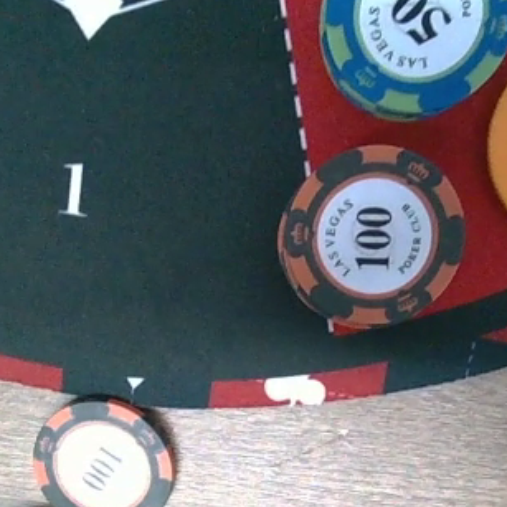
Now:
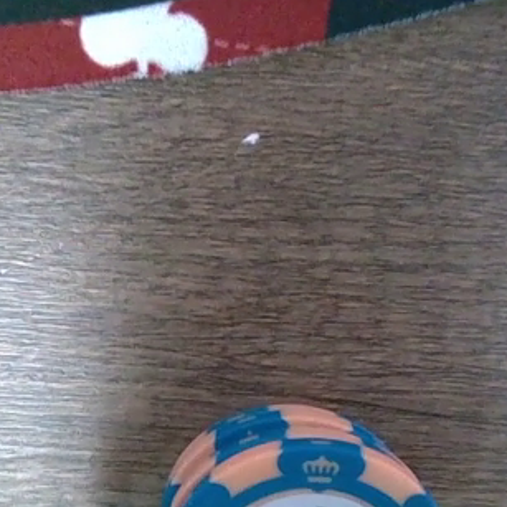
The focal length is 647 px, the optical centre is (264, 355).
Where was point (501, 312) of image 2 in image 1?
out of view
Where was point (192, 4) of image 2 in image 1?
[318, 376]
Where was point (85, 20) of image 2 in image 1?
[267, 380]
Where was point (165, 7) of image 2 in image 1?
[306, 377]
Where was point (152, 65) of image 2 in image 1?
[298, 401]
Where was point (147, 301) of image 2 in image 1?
[284, 506]
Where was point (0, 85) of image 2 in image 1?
[225, 405]
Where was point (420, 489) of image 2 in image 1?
out of view
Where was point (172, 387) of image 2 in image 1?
out of view
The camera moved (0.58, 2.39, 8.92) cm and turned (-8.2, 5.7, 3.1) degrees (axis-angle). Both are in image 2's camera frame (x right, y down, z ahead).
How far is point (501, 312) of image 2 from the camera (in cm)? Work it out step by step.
Match in image 1: out of view, so can't triangulate
Depth by eye ≈ 9.4 cm
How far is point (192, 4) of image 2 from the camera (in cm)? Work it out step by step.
Match in image 1: (318, 376)
Lens distortion: small
Without the rotation = (318, 376) rotated by (8.2, -5.7, -3.1) degrees = (252, 282)
Shift in y = 282 - 4 = 278 px
Pixels from centre = 282 - 355 = -73 px
Depth = (focal length * move down - pixels from centre * move ahead) / shift = (647 * 2.39 - (-73) * 8.92) / 278 = (1546.33 - (-651.16)) / 278 = 2197.49 / 278 = 7.9 cm
